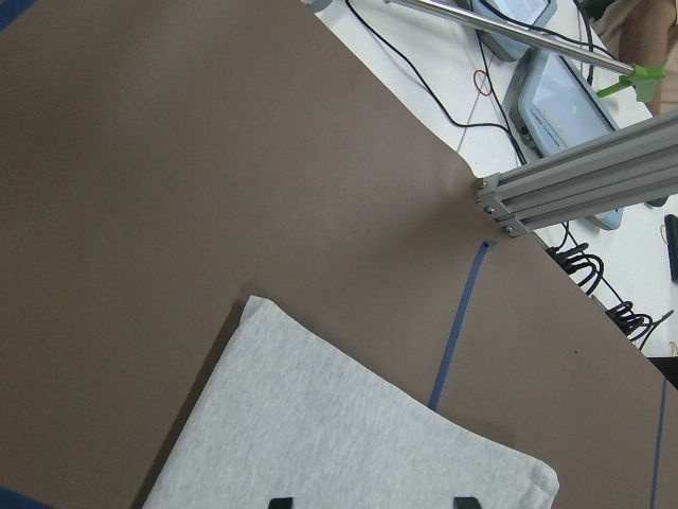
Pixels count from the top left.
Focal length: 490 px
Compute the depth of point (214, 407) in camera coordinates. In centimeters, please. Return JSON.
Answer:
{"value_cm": 30.3}
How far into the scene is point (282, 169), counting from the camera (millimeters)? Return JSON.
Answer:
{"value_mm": 368}
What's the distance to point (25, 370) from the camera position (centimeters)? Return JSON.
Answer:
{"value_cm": 25.2}
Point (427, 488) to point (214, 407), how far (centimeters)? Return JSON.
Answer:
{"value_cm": 19.7}
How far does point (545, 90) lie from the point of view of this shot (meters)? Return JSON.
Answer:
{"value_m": 0.795}
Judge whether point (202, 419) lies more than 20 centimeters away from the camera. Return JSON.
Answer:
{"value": true}
